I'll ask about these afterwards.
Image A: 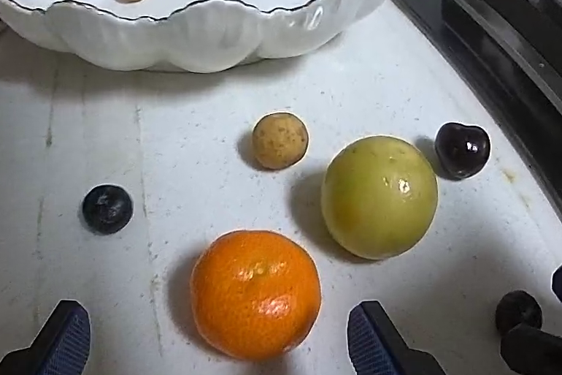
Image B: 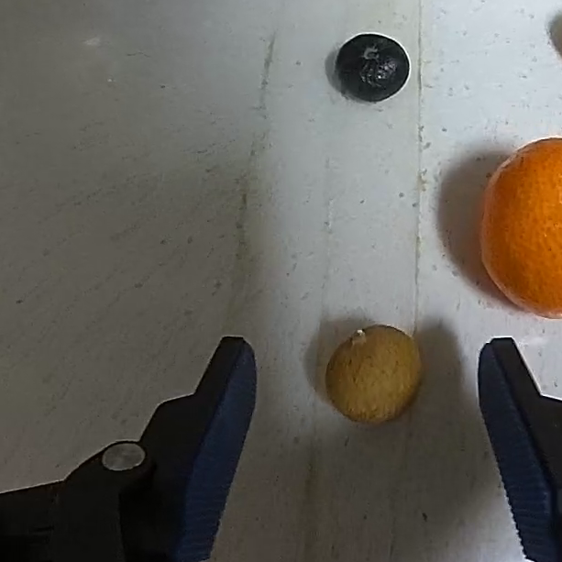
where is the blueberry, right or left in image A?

left

